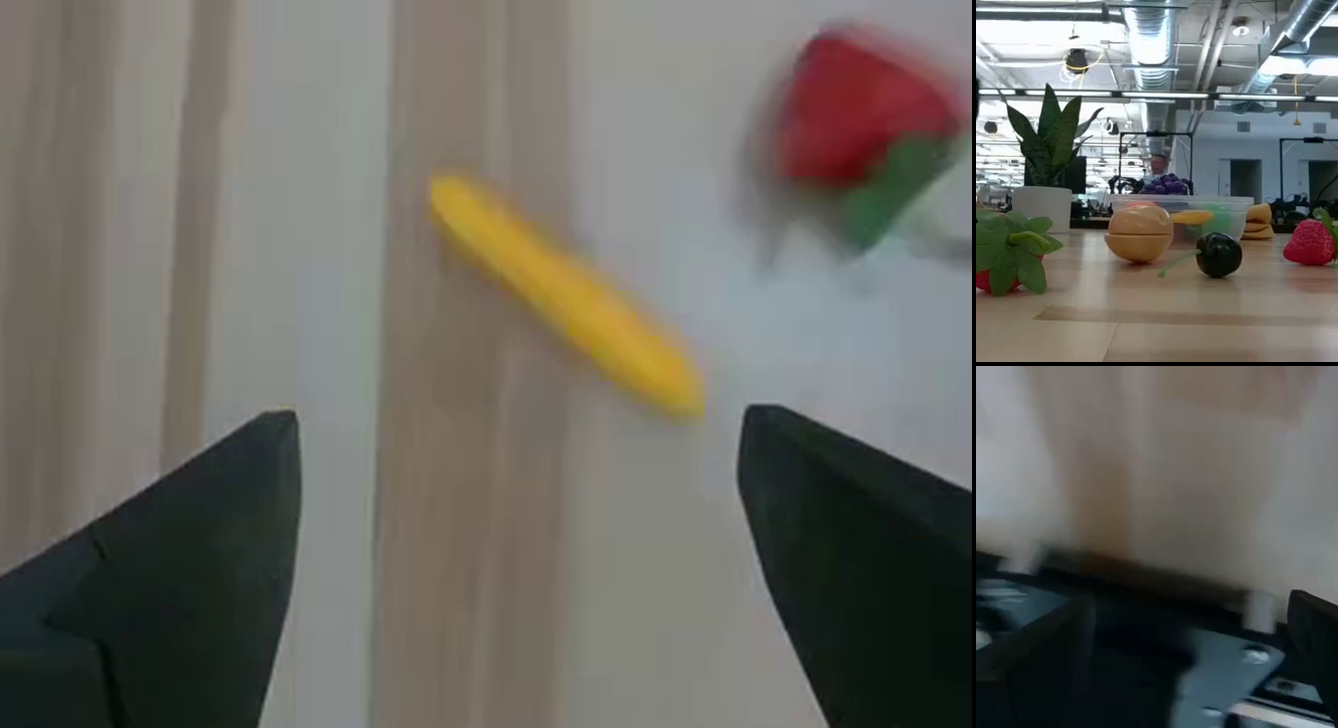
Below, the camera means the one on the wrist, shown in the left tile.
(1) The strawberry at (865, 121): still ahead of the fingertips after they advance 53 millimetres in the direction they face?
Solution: Yes
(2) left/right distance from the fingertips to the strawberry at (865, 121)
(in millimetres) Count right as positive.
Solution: 65
